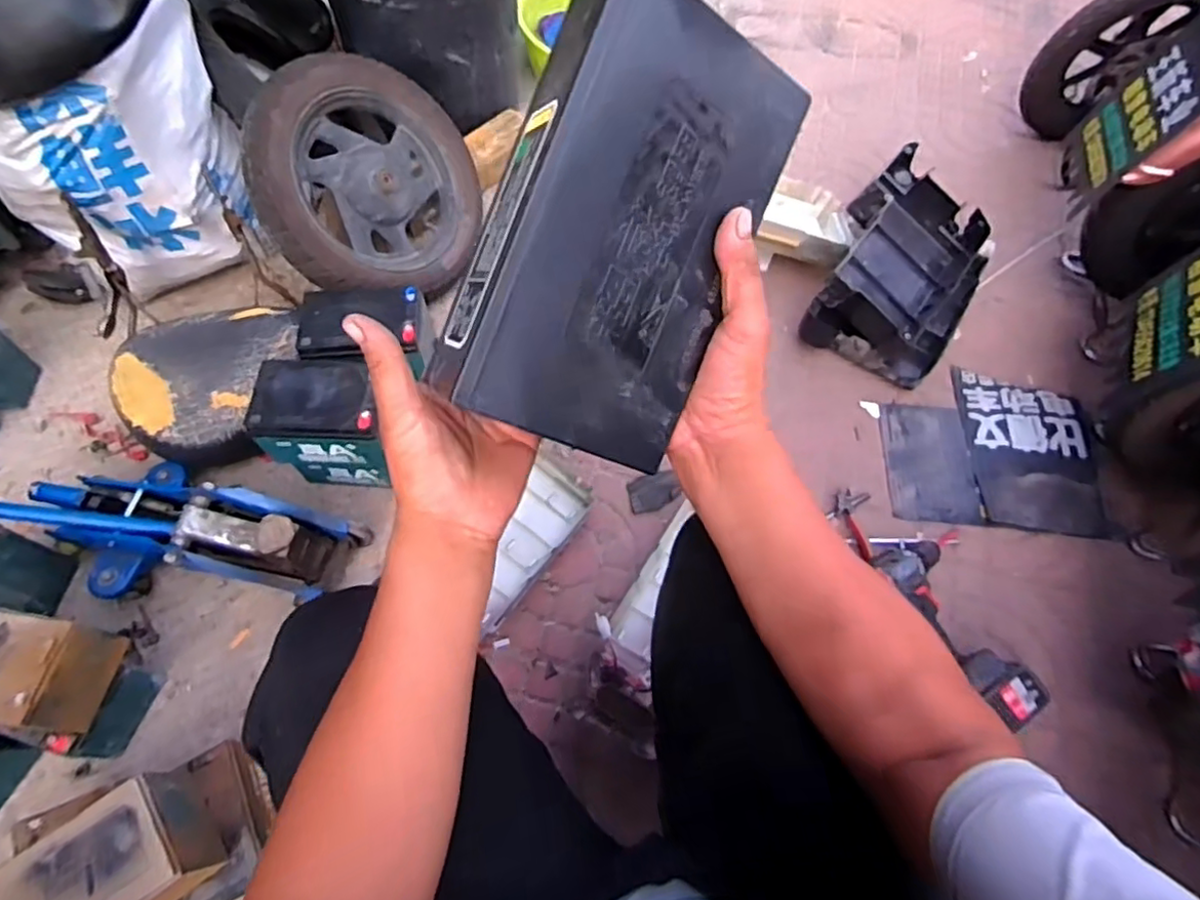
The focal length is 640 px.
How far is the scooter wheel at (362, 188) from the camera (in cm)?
100.6
